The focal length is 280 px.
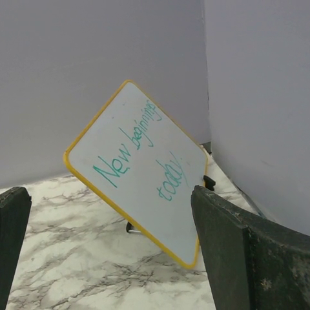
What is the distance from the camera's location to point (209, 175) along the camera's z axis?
708 millimetres

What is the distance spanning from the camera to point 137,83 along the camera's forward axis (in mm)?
732

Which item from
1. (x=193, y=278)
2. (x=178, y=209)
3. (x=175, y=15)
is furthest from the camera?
(x=175, y=15)

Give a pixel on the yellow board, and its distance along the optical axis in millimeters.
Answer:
(138, 174), 486 millimeters

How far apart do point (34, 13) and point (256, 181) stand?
623 mm

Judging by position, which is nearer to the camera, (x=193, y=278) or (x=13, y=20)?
(x=193, y=278)

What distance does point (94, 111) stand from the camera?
29.19 inches

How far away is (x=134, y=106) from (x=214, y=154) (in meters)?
0.357

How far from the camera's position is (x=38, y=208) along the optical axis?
67.2 centimetres

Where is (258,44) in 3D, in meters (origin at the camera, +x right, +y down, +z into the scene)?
(0.179, -0.193, 0.514)

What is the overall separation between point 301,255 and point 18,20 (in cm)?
71.4

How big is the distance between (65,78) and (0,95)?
0.564ft

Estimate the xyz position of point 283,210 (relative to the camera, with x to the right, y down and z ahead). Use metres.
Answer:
(0.244, 0.106, 0.570)

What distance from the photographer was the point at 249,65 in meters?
0.561

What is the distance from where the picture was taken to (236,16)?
56.1 centimetres

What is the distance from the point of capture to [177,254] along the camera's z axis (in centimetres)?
44.7

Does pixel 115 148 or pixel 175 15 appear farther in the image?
pixel 175 15

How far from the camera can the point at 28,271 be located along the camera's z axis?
19.98 inches
